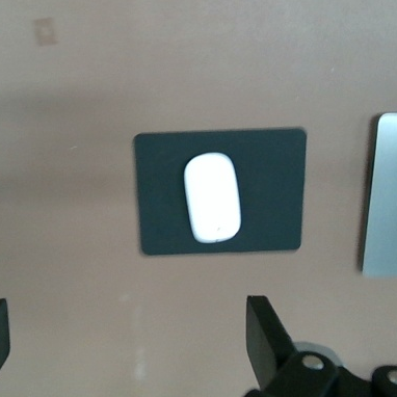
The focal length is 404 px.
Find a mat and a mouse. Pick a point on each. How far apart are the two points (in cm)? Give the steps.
Mat: pixel (278, 200), depth: about 50.6 cm
Mouse: pixel (213, 197), depth: about 49.4 cm
Difference in the image plane: about 8.3 cm
Depth difference = 50.6 - 49.4 = 1.2 cm
Straight-line distance = sqrt(difference in the image plane^2 + depth difference^2) = sqrt(8.3^2 + 1.2^2) = 8.4 cm
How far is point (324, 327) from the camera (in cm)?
55.4
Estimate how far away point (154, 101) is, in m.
0.47
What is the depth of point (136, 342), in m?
0.56
